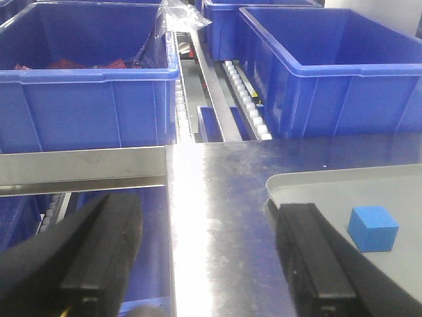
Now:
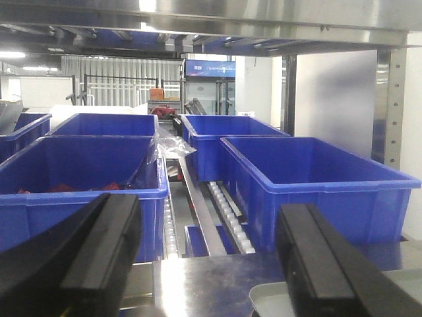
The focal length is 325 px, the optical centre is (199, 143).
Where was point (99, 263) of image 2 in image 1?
on the gripper
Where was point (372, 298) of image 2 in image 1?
on the gripper
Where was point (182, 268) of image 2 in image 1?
[196, 153]
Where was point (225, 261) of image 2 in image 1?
[240, 148]
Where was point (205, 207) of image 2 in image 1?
[219, 89]
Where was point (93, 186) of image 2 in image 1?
[97, 63]
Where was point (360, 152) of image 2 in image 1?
[403, 28]
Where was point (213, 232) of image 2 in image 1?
[228, 116]
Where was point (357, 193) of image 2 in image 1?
[397, 77]
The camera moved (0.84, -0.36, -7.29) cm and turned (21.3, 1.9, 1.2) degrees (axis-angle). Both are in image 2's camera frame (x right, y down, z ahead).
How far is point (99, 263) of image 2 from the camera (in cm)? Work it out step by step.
Match in image 1: it moves with the camera, so can't triangulate
Estimated depth ≈ 8.8 cm
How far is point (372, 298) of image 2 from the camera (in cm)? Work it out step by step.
Match in image 1: it moves with the camera, so can't triangulate
Estimated depth ≈ 7.4 cm
